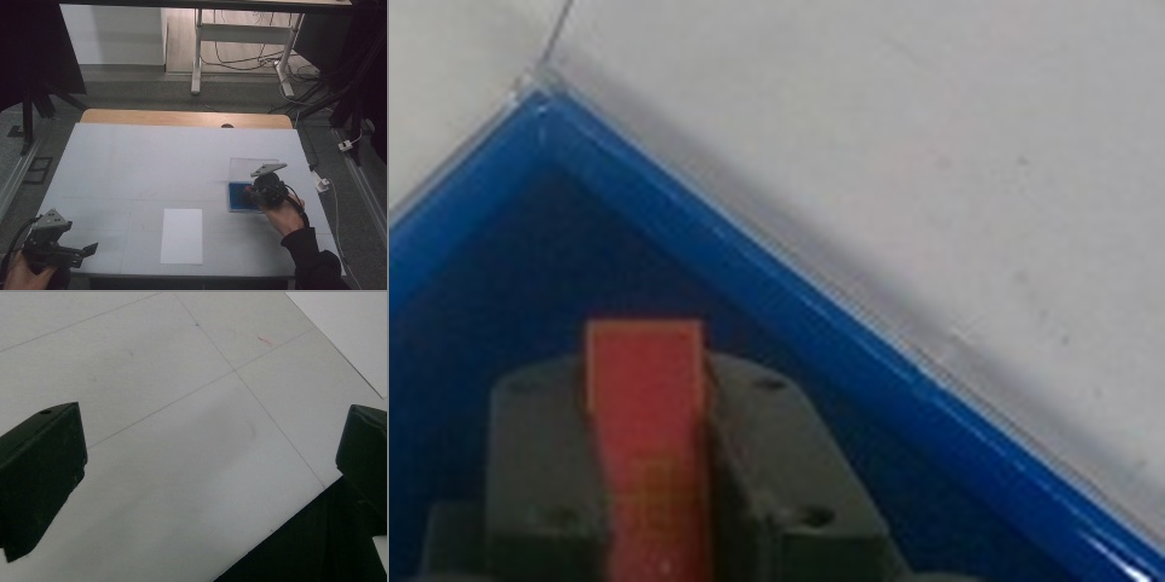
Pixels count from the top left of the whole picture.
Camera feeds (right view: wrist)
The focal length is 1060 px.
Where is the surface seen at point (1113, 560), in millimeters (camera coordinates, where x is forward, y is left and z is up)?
(137, -40, -33)

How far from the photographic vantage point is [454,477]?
0.122 metres

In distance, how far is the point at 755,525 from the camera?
3.07 inches

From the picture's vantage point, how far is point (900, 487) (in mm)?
137

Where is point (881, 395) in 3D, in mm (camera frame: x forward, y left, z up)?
(140, -13, -14)

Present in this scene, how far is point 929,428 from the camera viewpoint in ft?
0.458

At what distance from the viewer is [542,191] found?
5.58 inches

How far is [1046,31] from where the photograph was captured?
19.4cm

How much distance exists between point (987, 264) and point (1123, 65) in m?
0.047

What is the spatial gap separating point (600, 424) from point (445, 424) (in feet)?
0.131

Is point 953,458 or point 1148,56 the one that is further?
point 1148,56

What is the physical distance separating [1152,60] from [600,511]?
0.150 meters

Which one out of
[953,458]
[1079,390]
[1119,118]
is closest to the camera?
[953,458]

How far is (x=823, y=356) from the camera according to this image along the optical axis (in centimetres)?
14.1

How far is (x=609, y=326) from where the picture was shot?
101mm

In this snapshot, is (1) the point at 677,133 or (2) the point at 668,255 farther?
(1) the point at 677,133

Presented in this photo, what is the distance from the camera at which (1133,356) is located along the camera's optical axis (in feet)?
0.562

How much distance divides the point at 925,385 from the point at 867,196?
41 mm

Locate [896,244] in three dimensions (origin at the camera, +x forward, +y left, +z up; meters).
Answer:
(0.170, -0.017, 0.007)

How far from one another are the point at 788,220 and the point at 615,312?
40 millimetres

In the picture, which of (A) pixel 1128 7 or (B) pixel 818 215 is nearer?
(B) pixel 818 215

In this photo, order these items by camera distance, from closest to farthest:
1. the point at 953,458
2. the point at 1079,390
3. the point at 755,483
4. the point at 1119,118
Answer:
the point at 755,483
the point at 953,458
the point at 1079,390
the point at 1119,118

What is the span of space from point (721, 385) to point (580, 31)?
93mm
